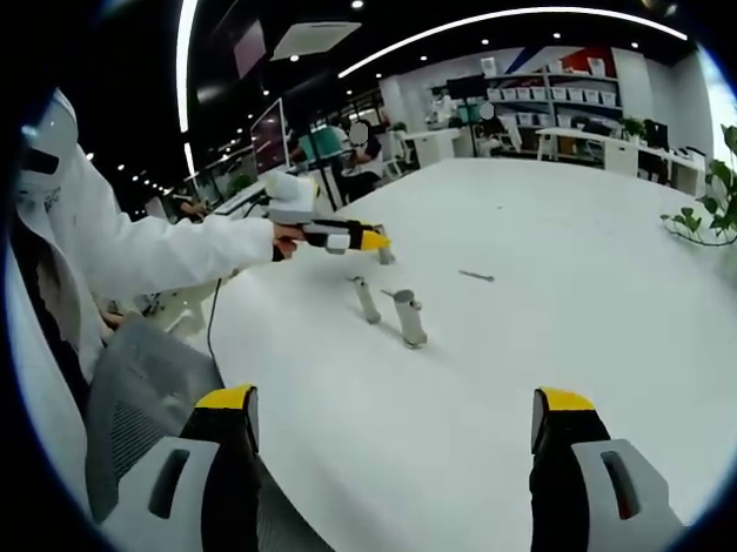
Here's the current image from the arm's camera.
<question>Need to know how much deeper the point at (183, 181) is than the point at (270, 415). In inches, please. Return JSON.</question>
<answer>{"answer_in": 141.3}</answer>
